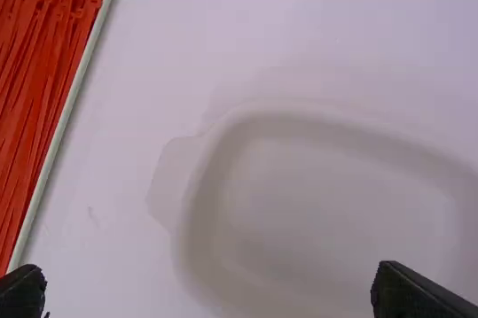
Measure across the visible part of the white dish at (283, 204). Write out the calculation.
Real size ≈ 20.4 cm
Edges: (153, 181), (472, 272)
Apparent size = √((472 - 153)² + (272 - 181)²) = 332 px
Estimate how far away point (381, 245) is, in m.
0.230
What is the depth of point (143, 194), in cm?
26.5
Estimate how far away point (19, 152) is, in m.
0.277
